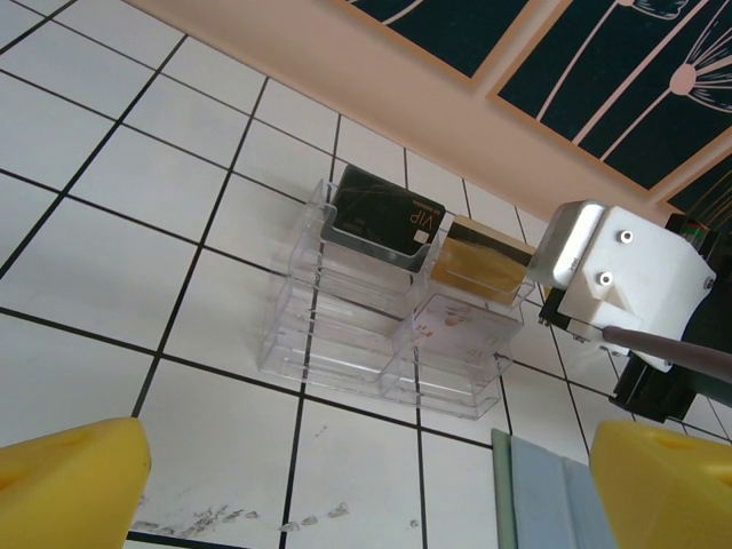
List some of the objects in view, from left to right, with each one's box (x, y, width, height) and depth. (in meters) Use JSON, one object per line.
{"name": "clear acrylic card holder", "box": [258, 183, 275, 236], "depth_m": 0.383}
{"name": "black VIP card", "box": [323, 166, 122, 106], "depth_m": 0.319}
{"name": "gold card", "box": [430, 216, 105, 89], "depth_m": 0.355}

